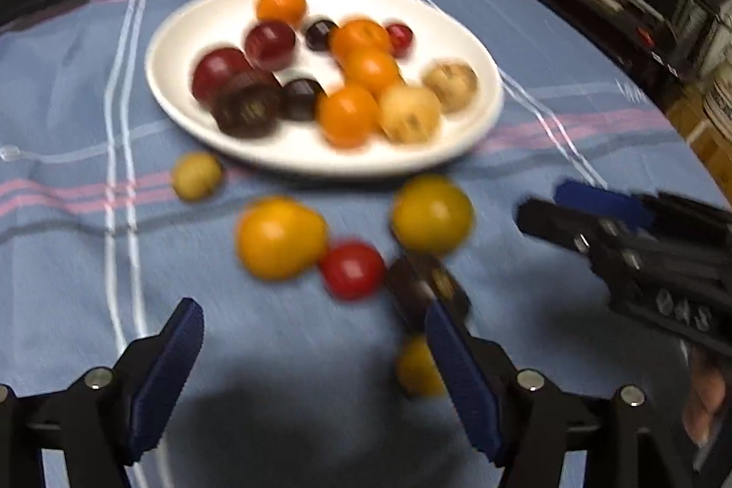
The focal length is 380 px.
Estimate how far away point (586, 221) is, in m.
0.124
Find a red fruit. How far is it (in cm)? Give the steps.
Pixel: (351, 270)
Opposite edges: (323, 280), (383, 259)
Size in pixels = √((383 − 323)² + (280 − 259)²) = 64 px
Real size ≈ 2.7 cm
Depth = focal length × real size ÷ size in pixels = 380 × 2.7 ÷ 64 = 16.0 cm
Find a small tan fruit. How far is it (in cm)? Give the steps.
Pixel: (197, 175)
Opposite edges: (177, 195), (215, 157)
Size in pixels = √((215 − 177)² + (195 − 157)²) = 54 px
Real size ≈ 2.9 cm
Depth = focal length × real size ÷ size in pixels = 380 × 2.9 ÷ 54 = 20.4 cm
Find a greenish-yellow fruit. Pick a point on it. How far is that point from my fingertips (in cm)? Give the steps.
Where the fingertips would meet: pixel (311, 302), depth ≈ 13.1 cm
Greenish-yellow fruit: pixel (431, 213), depth ≈ 17.2 cm
Forward = object depth − fingertip depth = 17.2 − 13.1 = 4.1 cm
Right of the fingertips ≈ 5.5 cm
Down from the fingertips ≈ -3.0 cm
Total distance = √(forward² + right² + down²) = √(4.1² + 5.5² + (-3.0)²) = 7.5 cm
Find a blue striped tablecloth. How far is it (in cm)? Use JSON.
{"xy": [1, 305], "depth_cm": 15.1}
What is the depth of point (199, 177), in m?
0.192
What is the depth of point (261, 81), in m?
0.202
